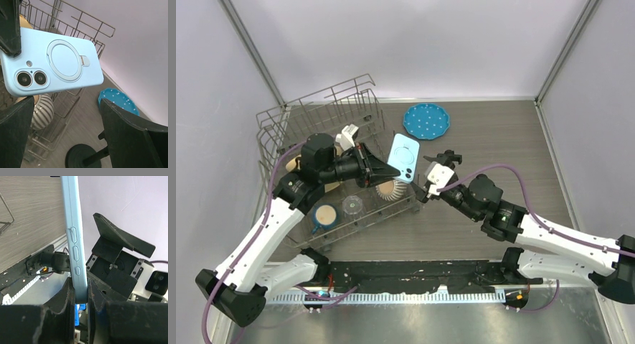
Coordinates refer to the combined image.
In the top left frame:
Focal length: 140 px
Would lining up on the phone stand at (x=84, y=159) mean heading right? Yes.
